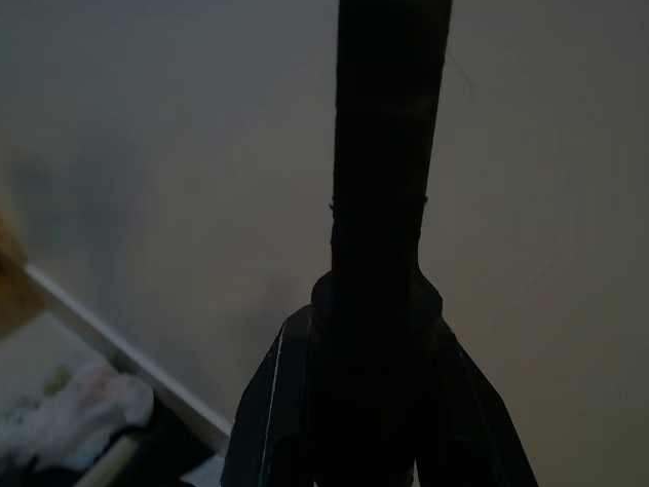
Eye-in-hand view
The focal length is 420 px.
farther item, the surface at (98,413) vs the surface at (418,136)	the surface at (98,413)
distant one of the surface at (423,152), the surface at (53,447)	the surface at (53,447)
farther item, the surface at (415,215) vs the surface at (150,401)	the surface at (150,401)
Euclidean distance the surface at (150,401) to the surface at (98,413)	8 centimeters
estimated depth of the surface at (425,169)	6 centimeters
